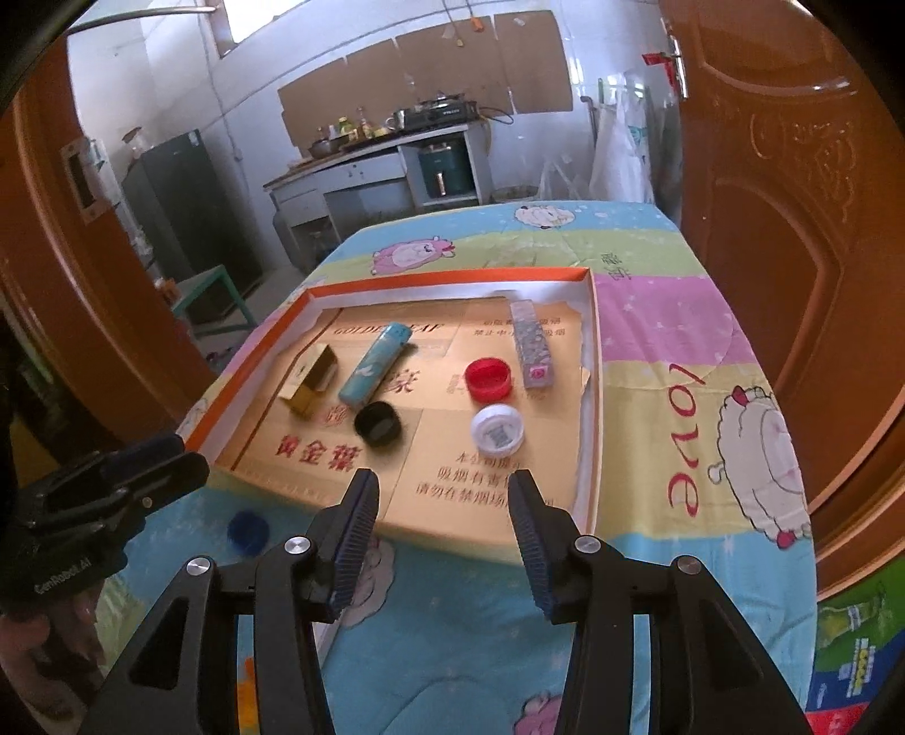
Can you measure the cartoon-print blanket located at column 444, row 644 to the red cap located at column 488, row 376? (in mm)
165 mm

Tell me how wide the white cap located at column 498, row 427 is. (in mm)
31 mm

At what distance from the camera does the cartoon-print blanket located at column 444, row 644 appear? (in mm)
133 mm

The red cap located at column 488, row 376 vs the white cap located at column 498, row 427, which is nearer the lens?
the white cap

